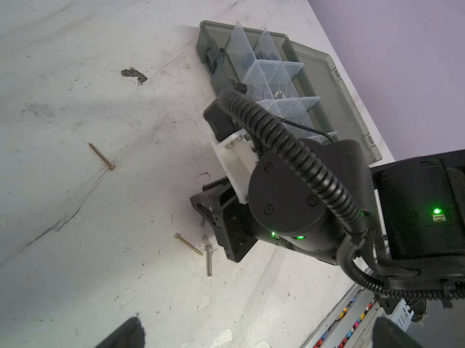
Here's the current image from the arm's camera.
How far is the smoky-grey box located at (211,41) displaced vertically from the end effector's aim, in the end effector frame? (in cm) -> up by 13.4
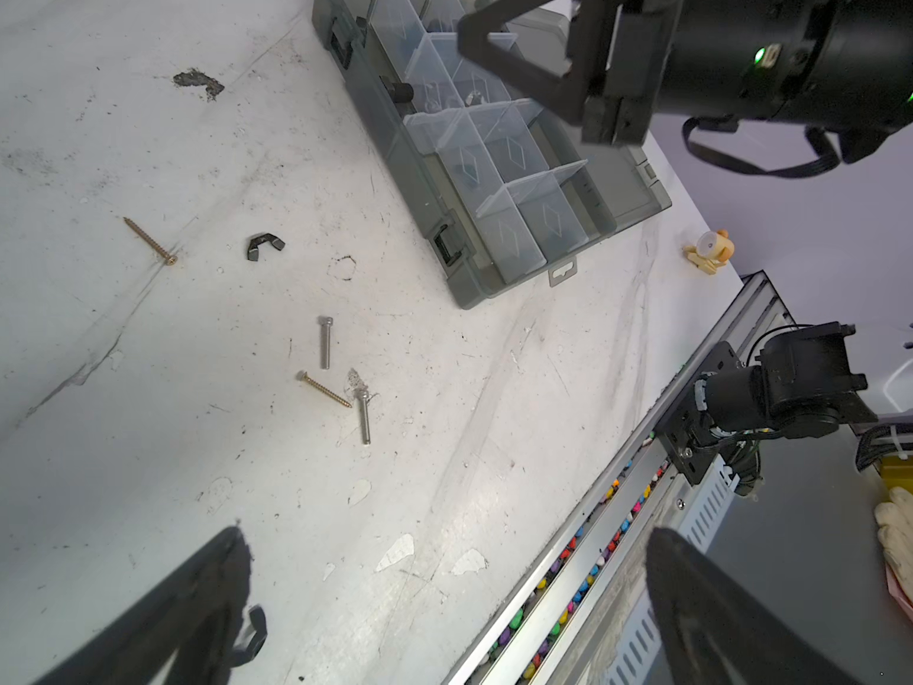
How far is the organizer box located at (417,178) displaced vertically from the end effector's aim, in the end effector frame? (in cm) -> up by 4.0
